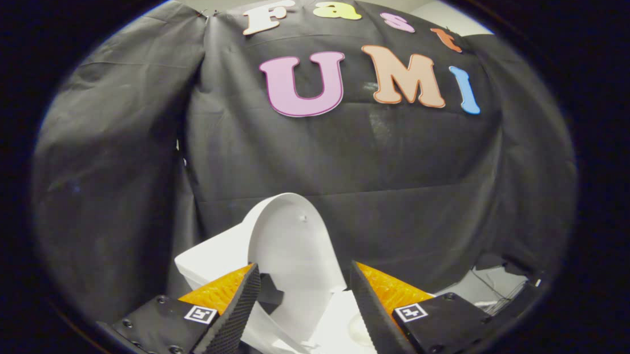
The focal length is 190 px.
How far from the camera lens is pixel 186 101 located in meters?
0.580

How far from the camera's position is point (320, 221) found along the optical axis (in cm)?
48.1

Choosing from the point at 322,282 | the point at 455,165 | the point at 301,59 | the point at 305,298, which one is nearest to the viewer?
the point at 305,298

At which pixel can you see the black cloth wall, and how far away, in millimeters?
(396,170), 640 millimeters

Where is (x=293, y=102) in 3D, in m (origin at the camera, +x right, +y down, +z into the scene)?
(-0.074, -0.301, 0.609)

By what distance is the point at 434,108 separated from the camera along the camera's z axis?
1.927 feet

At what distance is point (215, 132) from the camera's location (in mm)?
618

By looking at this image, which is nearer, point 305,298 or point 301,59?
point 305,298

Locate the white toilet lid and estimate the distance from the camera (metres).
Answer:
(290,250), 0.375 metres

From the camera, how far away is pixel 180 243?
473 mm

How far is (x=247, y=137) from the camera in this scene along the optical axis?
2.059ft

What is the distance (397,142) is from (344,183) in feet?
0.856

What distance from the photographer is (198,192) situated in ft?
2.047

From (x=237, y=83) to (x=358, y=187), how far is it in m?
0.653

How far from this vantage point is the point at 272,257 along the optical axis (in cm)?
31.0

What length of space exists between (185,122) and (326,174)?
61.7 cm

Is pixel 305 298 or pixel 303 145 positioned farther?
pixel 303 145

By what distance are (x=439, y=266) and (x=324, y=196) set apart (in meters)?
0.734

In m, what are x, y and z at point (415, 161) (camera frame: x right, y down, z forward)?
(0.377, -0.075, 0.635)
